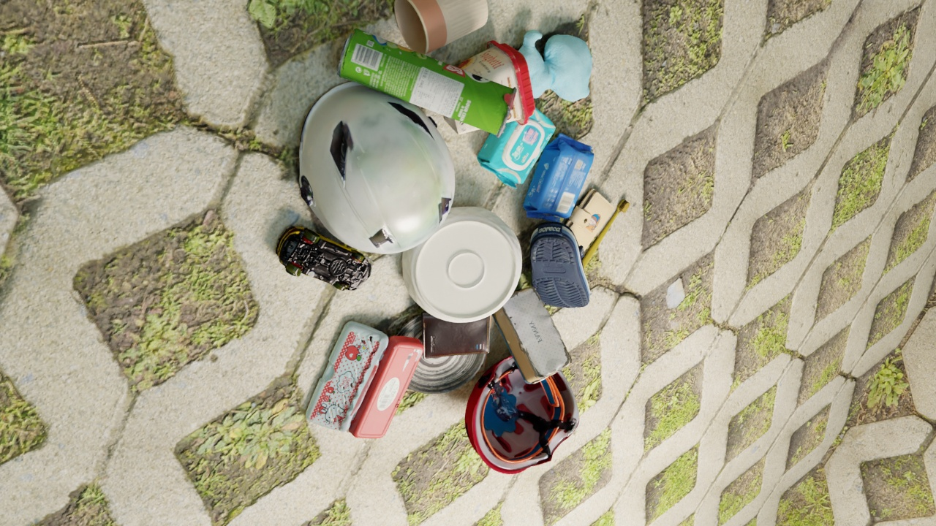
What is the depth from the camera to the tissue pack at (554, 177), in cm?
119.8
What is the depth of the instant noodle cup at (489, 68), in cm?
101.3
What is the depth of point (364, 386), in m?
1.133
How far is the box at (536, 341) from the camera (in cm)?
125.6
